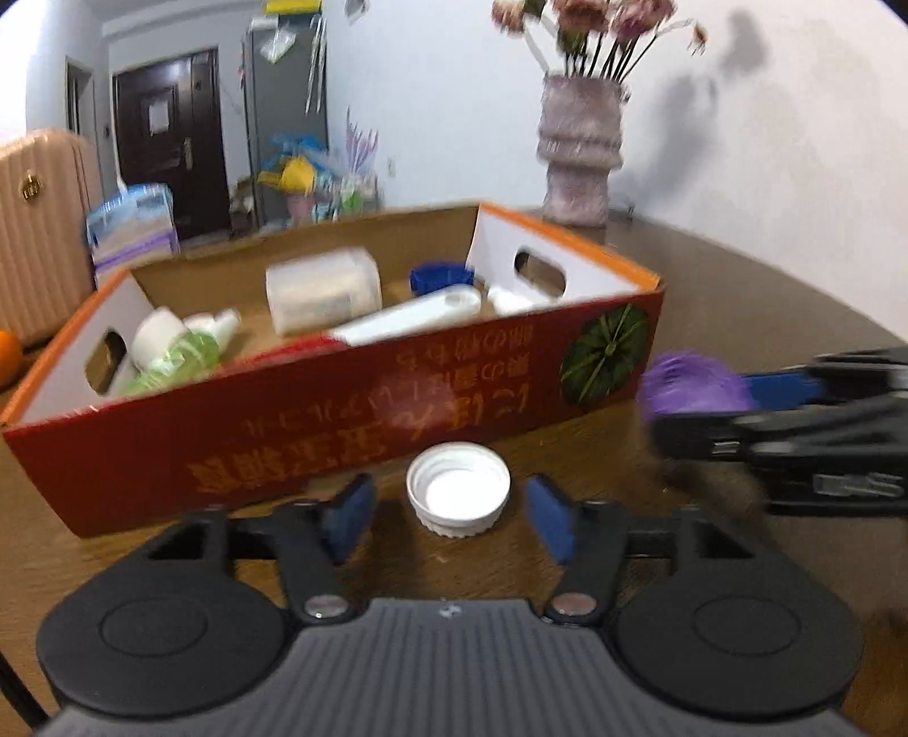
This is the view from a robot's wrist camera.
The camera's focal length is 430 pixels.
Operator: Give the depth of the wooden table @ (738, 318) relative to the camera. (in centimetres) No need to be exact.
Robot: ~34 cm
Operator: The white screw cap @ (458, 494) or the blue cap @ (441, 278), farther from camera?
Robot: the blue cap
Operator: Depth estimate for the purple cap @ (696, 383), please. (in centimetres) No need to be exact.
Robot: ~17 cm
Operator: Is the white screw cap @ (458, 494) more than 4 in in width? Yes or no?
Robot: no
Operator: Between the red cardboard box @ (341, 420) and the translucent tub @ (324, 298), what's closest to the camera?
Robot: the red cardboard box
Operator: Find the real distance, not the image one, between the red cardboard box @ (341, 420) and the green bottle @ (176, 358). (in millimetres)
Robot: ~139 mm
